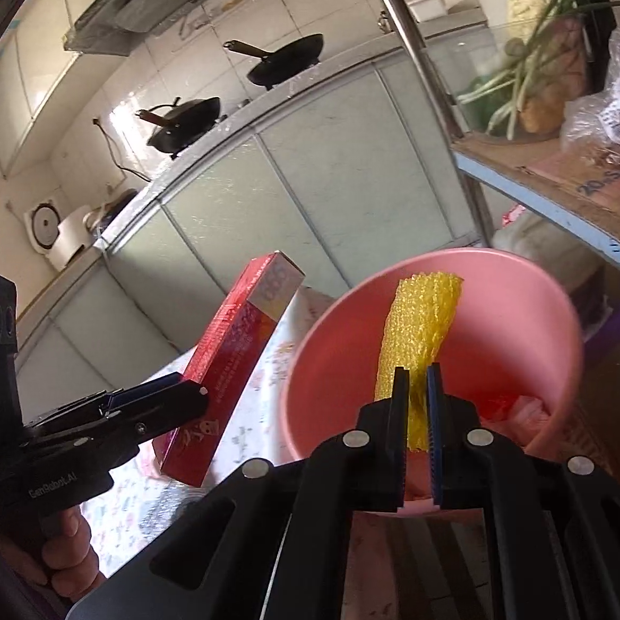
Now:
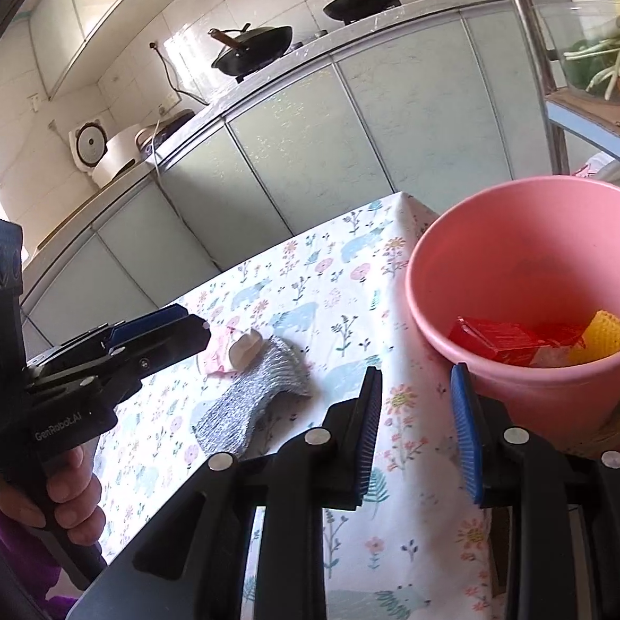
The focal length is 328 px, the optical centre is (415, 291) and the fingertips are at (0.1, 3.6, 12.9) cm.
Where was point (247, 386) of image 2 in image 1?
[172, 492]
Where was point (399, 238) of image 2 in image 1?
[288, 342]
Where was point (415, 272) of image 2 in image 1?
[294, 383]
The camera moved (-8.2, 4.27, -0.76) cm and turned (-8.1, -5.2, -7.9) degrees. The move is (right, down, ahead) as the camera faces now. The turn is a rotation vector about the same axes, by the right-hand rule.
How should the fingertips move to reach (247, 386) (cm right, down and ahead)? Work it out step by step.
Match in image 1: (172, 492)
Lens distortion: too large to triangulate
Depth ≈ 24.0 cm
Right of the camera ≈ -14.0 cm
Down from the camera ≈ 7.9 cm
From the fingertips = (right, down, depth) - fingertips = (-14.0, 7.9, 24.0) - (0.1, 3.6, 12.9) = (-14.1, 4.3, 11.1) cm
Would the fingertips close on that exact spot? no
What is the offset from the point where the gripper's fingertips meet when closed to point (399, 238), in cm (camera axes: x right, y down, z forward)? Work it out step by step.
Match in image 1: (288, 342)
Lens distortion: too large to triangulate
Depth ≈ 31.8 cm
Right of the camera = (x - centre x) * depth / focal length = (399 - 415) * 31.8 / 328 = -1.6 cm
Down from the camera = (y - centre y) * depth / focal length = (238 - 291) * 31.8 / 328 = -5.1 cm
From the fingertips = (right, down, depth) - fingertips = (-1.6, -5.1, 31.8) - (0.1, 3.6, 12.9) = (-1.7, -8.7, 18.9) cm
Would the fingertips close on that exact spot? no
